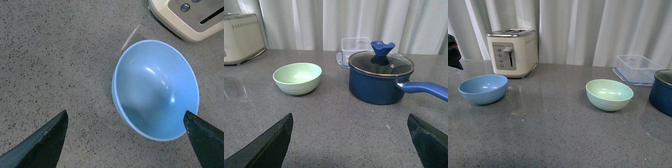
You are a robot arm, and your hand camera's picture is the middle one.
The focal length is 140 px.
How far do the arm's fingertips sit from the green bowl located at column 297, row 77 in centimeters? approximately 36.9 centimetres
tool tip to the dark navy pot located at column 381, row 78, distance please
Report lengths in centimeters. approximately 23.1 centimetres
